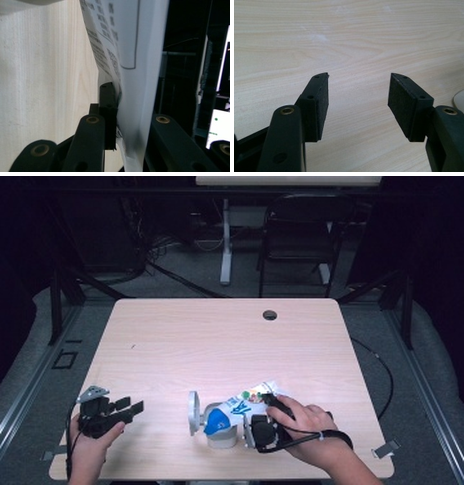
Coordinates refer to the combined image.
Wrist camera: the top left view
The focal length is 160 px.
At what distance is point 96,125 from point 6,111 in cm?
15.6

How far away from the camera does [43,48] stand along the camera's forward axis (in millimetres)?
200

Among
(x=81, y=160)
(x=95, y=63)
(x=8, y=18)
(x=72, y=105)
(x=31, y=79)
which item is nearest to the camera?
(x=81, y=160)

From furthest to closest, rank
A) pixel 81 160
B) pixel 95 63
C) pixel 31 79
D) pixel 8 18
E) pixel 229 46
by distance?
pixel 229 46 > pixel 95 63 > pixel 31 79 > pixel 8 18 > pixel 81 160

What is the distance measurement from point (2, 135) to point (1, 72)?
0.07m

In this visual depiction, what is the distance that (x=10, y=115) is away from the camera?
0.578 ft

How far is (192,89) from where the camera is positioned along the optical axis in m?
1.30

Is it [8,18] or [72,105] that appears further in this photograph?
[72,105]

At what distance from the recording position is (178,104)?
1.38 m

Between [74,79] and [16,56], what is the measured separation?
0.10 meters

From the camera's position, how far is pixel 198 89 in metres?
1.26

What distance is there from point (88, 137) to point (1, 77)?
154mm

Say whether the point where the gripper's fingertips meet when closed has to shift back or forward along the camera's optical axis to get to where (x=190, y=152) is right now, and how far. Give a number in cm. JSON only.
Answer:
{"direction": "back", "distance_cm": 5.7}

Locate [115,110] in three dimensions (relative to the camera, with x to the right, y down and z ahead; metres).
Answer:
(0.000, 0.013, 0.081)

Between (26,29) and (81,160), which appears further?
(26,29)

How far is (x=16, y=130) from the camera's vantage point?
0.607 feet

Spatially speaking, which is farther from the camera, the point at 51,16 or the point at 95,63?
the point at 95,63

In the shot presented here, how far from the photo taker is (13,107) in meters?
0.18

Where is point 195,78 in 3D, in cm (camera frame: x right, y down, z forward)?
(60.1, -5.7, 120.0)

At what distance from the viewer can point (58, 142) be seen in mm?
245

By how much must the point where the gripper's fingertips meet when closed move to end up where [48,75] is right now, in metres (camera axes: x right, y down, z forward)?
(-0.094, -0.021, 0.099)

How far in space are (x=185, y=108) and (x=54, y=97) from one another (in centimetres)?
126.9

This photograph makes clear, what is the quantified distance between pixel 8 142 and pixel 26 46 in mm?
118

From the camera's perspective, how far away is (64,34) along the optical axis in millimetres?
225

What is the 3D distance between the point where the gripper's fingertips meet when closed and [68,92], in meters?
0.15

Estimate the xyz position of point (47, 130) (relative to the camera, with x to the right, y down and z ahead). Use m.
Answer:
(-0.099, 0.066, 0.224)

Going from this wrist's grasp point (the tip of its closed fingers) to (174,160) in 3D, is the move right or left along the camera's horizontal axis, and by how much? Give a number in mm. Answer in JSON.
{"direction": "right", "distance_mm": 18}
